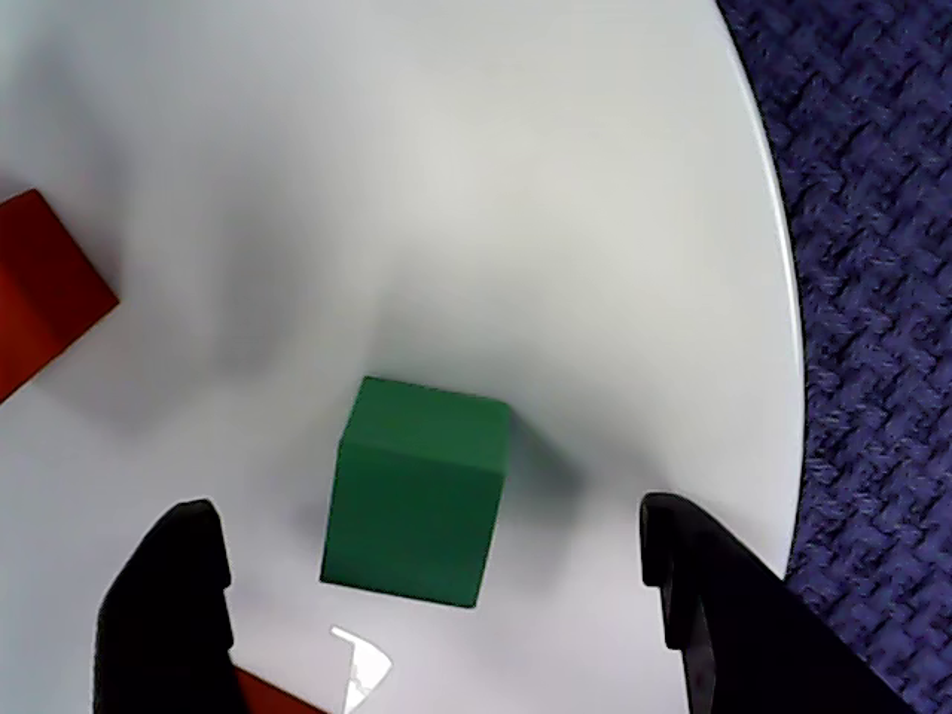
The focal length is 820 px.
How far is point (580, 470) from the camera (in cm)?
12.0
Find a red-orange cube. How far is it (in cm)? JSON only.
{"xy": [54, 296], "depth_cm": 9.0}
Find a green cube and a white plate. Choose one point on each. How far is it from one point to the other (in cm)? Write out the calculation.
Green cube: at (424, 452), depth ~ 9.9 cm
White plate: at (513, 201), depth ~ 10.5 cm
Difference across the image ~ 3.4 cm
Depth difference = 10.5 - 9.9 = 0.6 cm
Distance = sqrt(difference across the image**2 + depth difference**2) = sqrt(3.4**2 + 0.6**2) = 3.5 cm
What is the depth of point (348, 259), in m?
0.106
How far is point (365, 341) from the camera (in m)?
0.111
